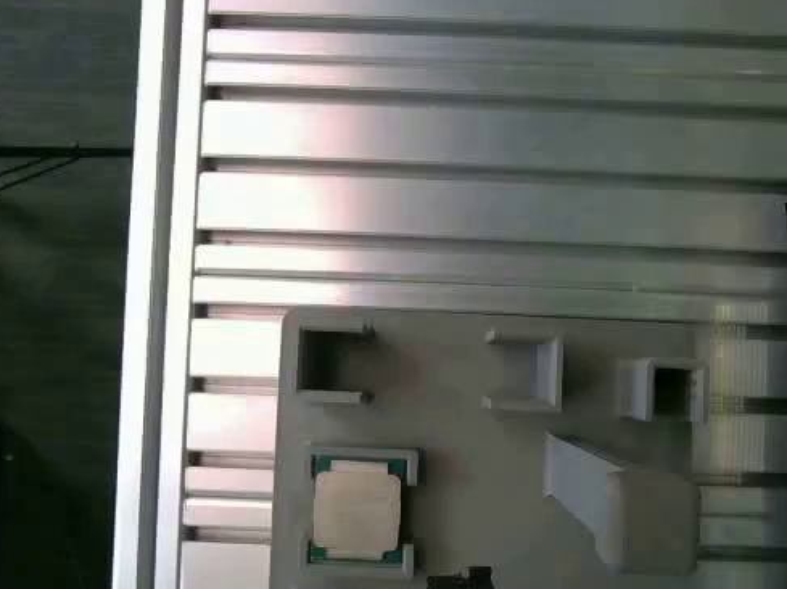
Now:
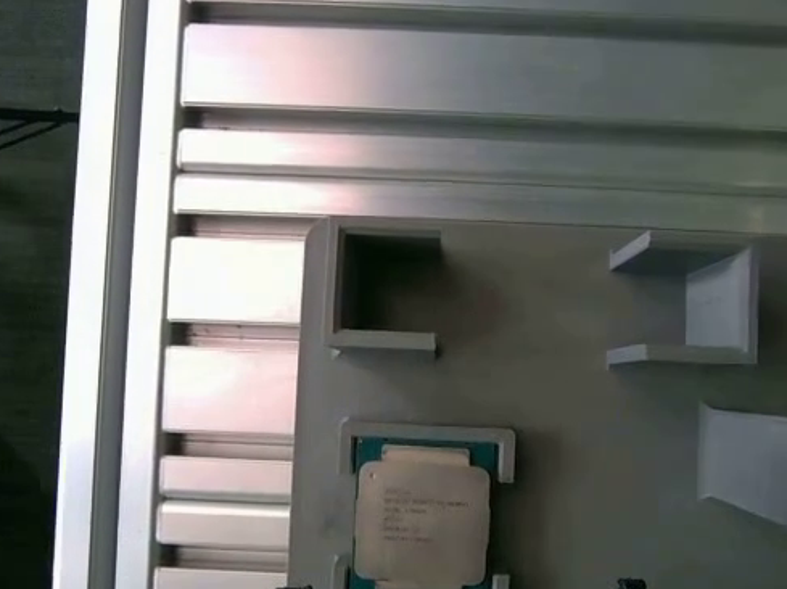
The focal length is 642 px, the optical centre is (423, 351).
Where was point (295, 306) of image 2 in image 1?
[275, 366]
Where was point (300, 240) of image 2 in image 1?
[279, 321]
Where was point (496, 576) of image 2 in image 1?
[405, 546]
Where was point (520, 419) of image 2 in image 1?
[424, 442]
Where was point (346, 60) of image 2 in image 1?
[312, 197]
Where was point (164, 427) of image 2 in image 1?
[188, 447]
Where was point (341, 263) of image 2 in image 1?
[301, 347]
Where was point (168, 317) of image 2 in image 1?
[190, 373]
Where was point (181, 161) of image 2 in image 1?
[197, 267]
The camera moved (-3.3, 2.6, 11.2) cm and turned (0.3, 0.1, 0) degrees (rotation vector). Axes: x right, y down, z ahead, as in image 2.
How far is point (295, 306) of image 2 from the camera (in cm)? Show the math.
In image 1: (275, 366)
Lens distortion: small
Corrected for the turn = (275, 366) rotated by (-0.3, -0.1, 0) degrees = (274, 369)
Parallax in y = 369 - 306 = 63 px
Pixels from centre = 369 - 351 = 18 px
Depth = (focal length * move down - pixels from centre * move ahead) / parallax = (642 * 2.6 - 18 * 11.2) / 63 = (1669.2 - 201.6) / 63 = 1467.6 / 63 = 23.3 cm
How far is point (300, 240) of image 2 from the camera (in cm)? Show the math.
In image 1: (279, 321)
Lens distortion: small
Corrected for the turn = (279, 321) rotated by (-0.3, -0.1, 0) degrees = (278, 324)
Parallax in y = 324 - 240 = 84 px
Pixels from centre = 324 - 351 = -27 px
Depth = (focal length * move down - pixels from centre * move ahead) / parallax = (642 * 2.6 - (-27) * 11.2) / 84 = (1669.2 - (-302.4)) / 84 = 1971.6 / 84 = 23.5 cm
